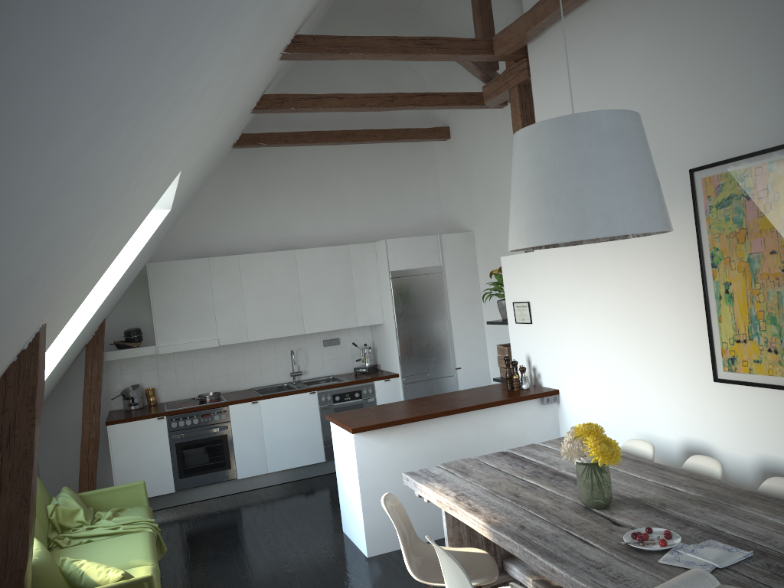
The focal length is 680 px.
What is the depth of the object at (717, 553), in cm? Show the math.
Edge pixels: (672, 549), (752, 554)
True size ≈ 28.3 cm
Size in the image = √((752 - 672)² + (554 - 549)²) = 80 px
Depth = focal length · true size / size in the image = 680 · 28.3 / 80 = 240.6 cm
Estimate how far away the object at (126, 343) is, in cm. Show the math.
Edge pixels: (112, 343), (139, 344)
True size ≈ 27.1 cm
Size in the image = √((139 - 112)² + (344 - 343)²) = 27 px
Depth = focal length · true size / size in the image = 680 · 27.1 / 27 = 682.5 cm
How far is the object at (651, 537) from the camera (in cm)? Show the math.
Edge pixels: (629, 535), (671, 539)
True size ≈ 15.9 cm
Size in the image = √((671 - 629)² + (539 - 535)²) = 42 px
Depth = focal length · true size / size in the image = 680 · 15.9 / 42 = 257.4 cm
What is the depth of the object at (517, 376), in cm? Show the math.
Edge pixels: (516, 362), (516, 390)
True size ≈ 23.1 cm
Size in the image = 390 - 362 = 28 px
Depth = focal length · true size / size in the image = 680 · 23.1 / 28 = 561.0 cm
